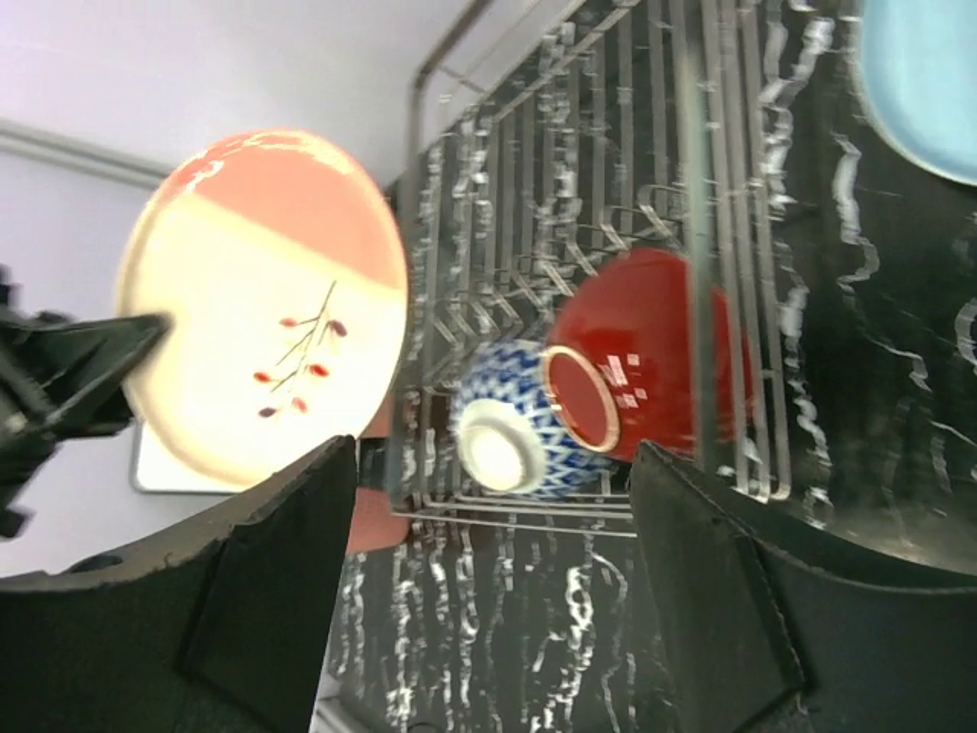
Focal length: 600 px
In the image, the sideways direction away from the red bowl at (619, 355) for the gripper is left.
the depth move for the rack at (619, 141) to reach the red bowl at (619, 355), relative to the camera, is closer
In image terms, the vertical direction the blue-white patterned bowl at (516, 449) must move to reach the rack at (619, 141) is up.
Vertical direction in the photo, the rack at (619, 141) to the red bowl at (619, 355): down.
Side of the rack at (619, 141) the gripper is on (as seen in the image): left
